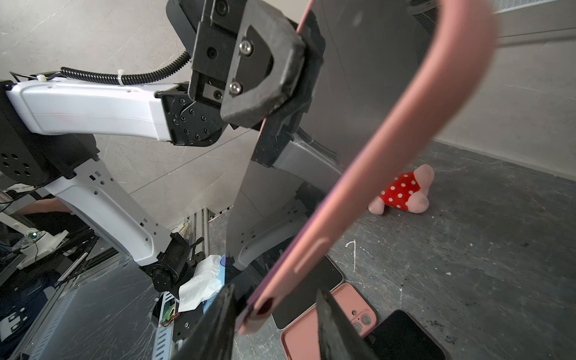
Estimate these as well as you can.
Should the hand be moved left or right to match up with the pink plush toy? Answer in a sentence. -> With respect to the fingers, the pink plush toy is located on the right.
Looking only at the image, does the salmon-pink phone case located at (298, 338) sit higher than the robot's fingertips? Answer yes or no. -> No.
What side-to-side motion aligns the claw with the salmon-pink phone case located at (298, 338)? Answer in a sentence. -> The off-center distance of the salmon-pink phone case located at (298, 338) from the gripper centerline is 3.4 cm to the right.
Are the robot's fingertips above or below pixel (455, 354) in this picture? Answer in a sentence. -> The robot's fingertips appear above pixel (455, 354) in the picture.
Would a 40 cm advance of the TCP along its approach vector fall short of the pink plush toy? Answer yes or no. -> No
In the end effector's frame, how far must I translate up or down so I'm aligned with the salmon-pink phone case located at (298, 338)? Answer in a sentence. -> For the arm to point straight at the salmon-pink phone case located at (298, 338), its up/down shift in the gripper's own frame is 27.8 cm down.
